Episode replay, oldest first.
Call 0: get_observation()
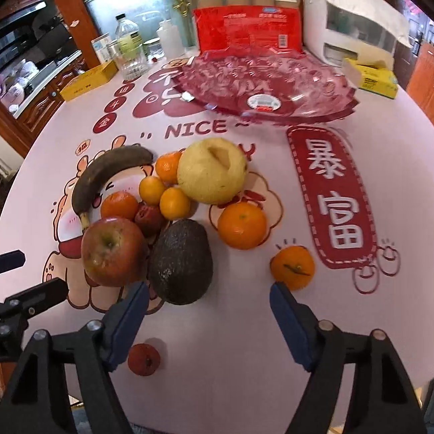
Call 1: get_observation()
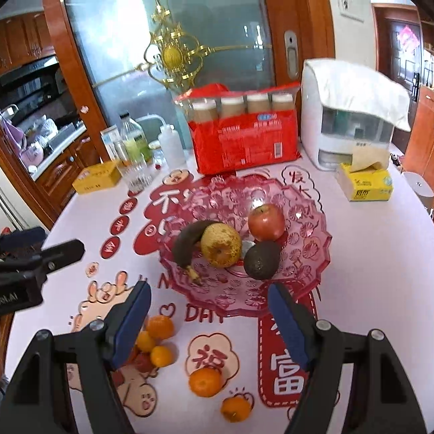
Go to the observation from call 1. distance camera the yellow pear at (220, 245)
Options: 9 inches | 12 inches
12 inches
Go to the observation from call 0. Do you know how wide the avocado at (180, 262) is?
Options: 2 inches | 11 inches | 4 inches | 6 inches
2 inches
